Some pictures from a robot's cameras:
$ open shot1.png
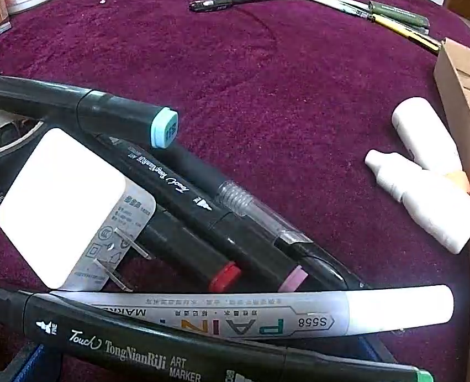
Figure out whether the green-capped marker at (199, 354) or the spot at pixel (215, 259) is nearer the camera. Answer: the green-capped marker at (199, 354)
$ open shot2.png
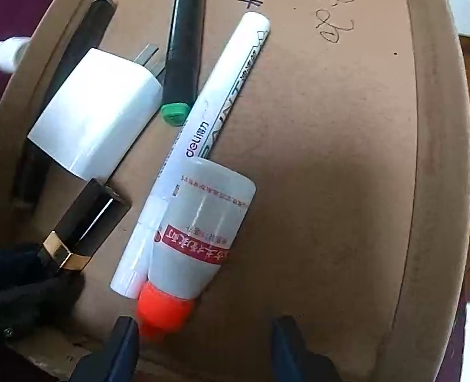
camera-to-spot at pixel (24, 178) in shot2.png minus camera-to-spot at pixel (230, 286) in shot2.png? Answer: 2.4 cm
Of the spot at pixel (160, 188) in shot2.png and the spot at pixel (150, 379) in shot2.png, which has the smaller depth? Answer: the spot at pixel (150, 379) in shot2.png
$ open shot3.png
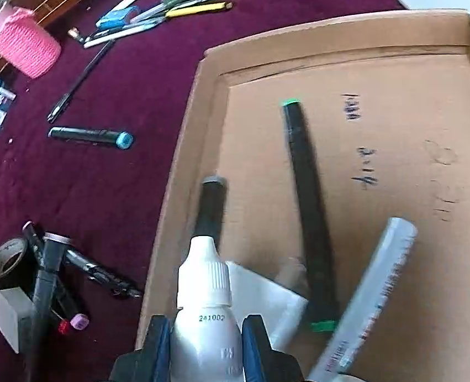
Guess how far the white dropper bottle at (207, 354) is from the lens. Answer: 10.5 cm
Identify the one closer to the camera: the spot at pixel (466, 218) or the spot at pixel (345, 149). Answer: the spot at pixel (466, 218)
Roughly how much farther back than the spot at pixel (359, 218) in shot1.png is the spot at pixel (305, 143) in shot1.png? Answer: 2.9 cm
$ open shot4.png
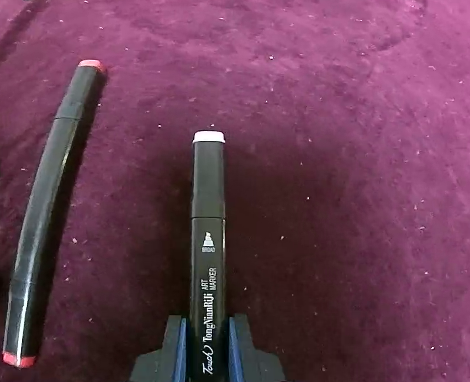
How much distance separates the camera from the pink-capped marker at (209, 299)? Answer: 11.2 cm
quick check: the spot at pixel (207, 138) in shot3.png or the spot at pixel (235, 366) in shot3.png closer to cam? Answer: the spot at pixel (235, 366) in shot3.png
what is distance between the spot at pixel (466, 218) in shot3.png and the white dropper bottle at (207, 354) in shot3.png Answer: 14.8 cm
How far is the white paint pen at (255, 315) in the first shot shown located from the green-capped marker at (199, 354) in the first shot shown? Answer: 2.7 cm
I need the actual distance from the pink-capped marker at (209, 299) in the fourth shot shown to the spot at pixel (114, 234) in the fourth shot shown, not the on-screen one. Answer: 5.1 cm
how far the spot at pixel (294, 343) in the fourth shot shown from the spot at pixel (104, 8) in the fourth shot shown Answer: 21.2 cm
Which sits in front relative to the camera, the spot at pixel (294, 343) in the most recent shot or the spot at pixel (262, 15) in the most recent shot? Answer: the spot at pixel (294, 343) in the most recent shot
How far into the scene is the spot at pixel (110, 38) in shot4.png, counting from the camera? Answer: 17.1 cm
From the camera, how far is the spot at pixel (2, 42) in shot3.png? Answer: 41.0 cm
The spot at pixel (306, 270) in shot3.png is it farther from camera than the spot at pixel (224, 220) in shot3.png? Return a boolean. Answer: false
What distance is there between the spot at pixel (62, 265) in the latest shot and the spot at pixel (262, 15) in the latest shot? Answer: 16.5 cm
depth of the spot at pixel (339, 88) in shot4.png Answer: 15.8 cm
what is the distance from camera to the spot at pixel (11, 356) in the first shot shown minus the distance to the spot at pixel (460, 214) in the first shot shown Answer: -3.3 cm
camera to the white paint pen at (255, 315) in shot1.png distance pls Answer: 9.6 cm
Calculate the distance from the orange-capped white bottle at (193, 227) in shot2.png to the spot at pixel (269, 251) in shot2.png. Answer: 3.5 cm
